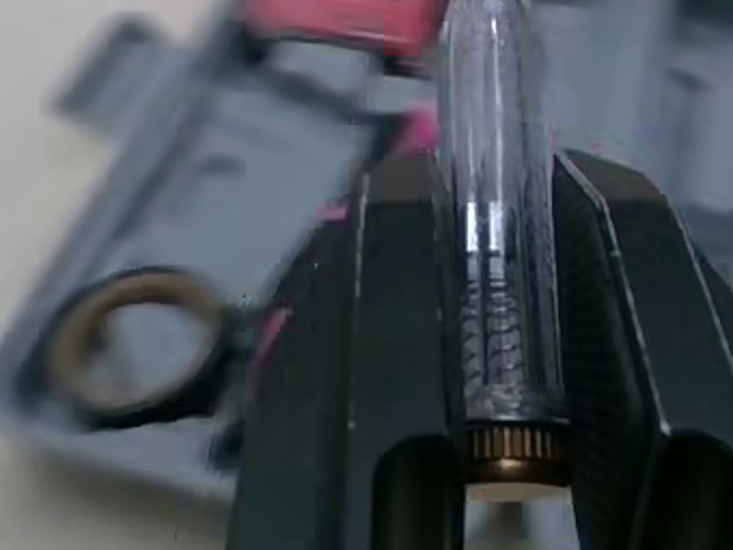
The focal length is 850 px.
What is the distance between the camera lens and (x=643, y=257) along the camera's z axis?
6.8cm

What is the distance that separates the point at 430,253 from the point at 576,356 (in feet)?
0.05

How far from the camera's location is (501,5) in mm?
106

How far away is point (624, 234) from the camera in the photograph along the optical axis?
0.230ft

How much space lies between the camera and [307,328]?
0.07 meters

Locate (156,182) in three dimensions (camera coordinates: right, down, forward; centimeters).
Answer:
(-6.6, -3.0, 27.4)

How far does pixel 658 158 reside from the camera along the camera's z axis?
251 millimetres

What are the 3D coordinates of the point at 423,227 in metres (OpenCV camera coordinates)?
(0.005, -0.004, 0.074)

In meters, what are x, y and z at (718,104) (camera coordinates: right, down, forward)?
(0.111, -0.054, 0.255)

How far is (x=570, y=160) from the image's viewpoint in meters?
0.09

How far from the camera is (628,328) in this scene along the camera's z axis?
63 millimetres

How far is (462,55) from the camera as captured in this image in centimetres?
10.3

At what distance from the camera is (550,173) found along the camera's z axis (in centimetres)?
9.2
